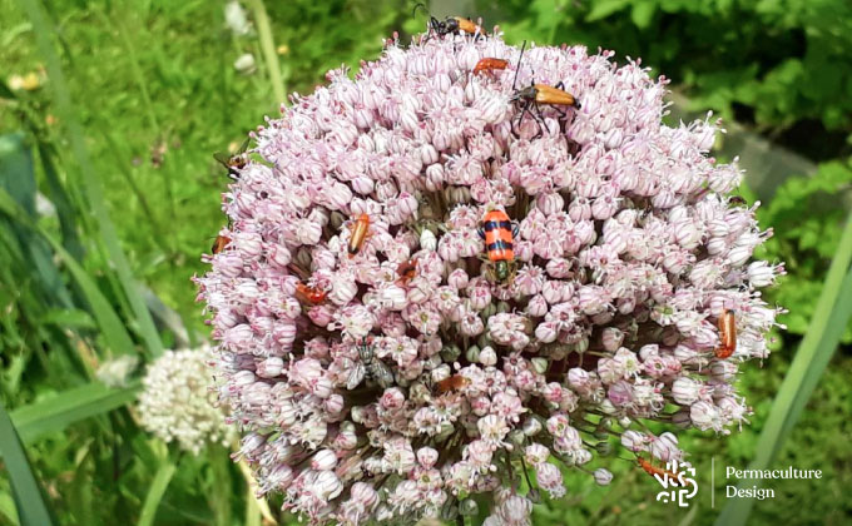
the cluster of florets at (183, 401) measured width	6 cm
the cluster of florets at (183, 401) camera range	68 cm
